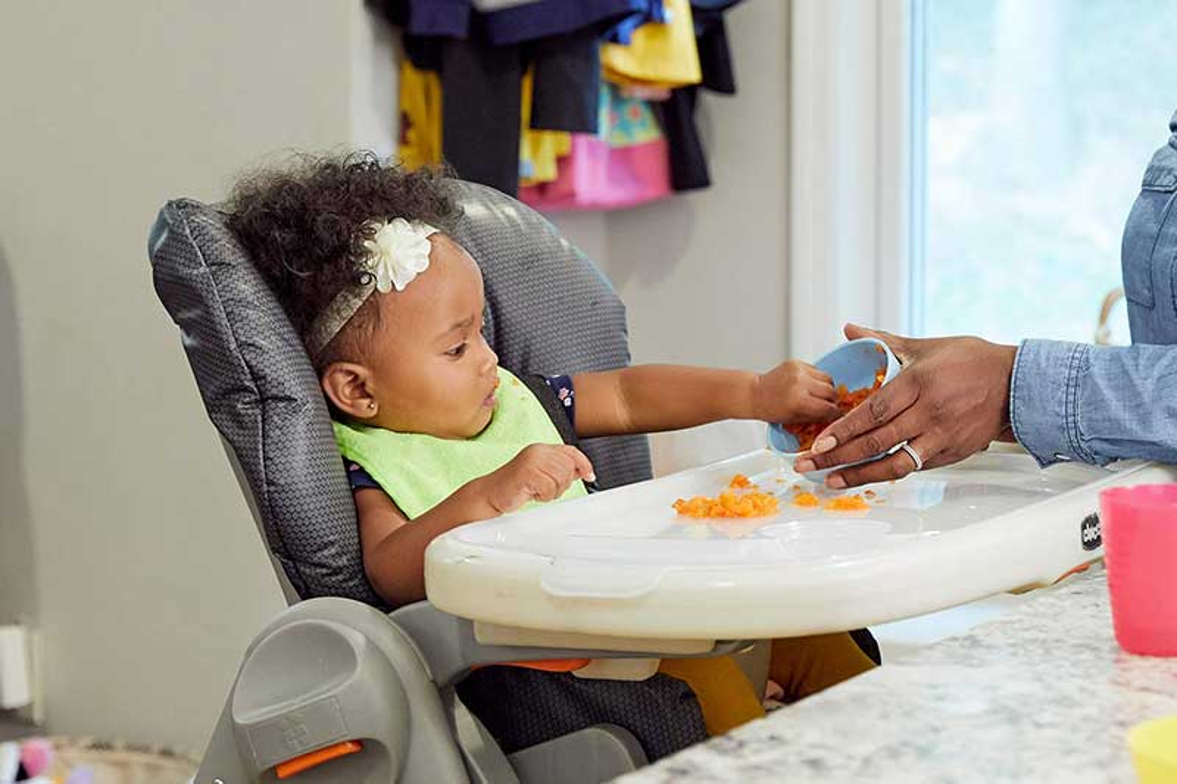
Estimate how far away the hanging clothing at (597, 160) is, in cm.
265.2
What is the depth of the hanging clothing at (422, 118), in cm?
241.2
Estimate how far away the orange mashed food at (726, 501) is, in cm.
117.7
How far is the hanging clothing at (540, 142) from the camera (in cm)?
247.1
